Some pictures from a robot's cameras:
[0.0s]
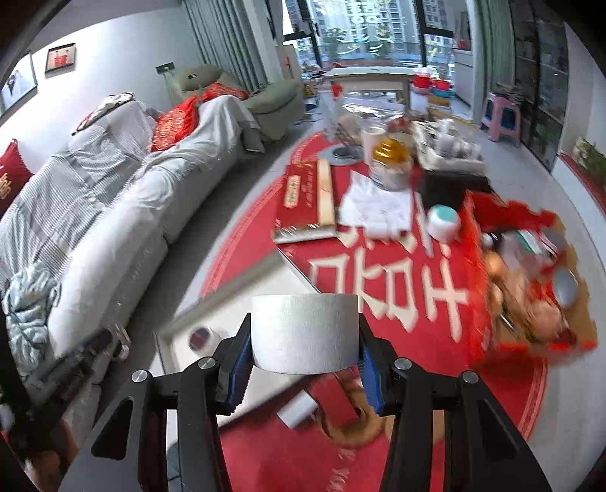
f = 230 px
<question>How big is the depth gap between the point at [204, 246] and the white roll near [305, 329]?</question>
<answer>Depth difference is 1096 mm.</answer>
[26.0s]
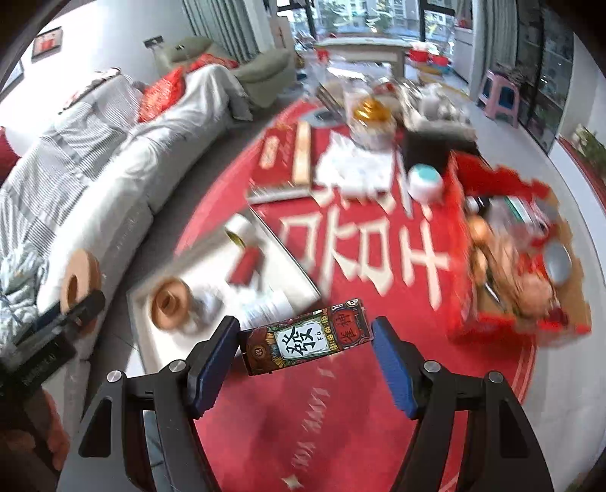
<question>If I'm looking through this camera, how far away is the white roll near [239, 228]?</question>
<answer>It's roughly 346 mm from the lens.</answer>
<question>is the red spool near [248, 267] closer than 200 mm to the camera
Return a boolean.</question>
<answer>False</answer>
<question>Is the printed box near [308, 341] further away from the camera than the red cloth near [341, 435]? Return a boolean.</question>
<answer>False</answer>
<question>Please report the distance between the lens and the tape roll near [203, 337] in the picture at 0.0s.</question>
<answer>The depth is 335 mm.</answer>
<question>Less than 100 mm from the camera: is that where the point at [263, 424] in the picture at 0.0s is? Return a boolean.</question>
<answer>False</answer>
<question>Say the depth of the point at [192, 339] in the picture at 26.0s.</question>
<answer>The depth is 307 mm.</answer>
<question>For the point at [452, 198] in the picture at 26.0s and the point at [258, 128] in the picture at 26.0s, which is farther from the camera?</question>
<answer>Farther: the point at [258, 128] in the picture at 26.0s</answer>
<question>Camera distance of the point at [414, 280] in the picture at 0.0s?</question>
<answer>Around 355 mm.</answer>
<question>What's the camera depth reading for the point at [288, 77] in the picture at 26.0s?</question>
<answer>It's roughly 1660 mm from the lens.</answer>
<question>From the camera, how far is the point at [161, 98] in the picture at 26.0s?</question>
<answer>Roughly 986 mm from the viewpoint.</answer>
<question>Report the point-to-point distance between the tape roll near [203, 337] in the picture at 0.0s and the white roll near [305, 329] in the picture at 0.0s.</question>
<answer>The distance is about 319 mm.</answer>
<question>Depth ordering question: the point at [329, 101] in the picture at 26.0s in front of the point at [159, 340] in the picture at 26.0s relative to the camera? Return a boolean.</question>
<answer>False</answer>
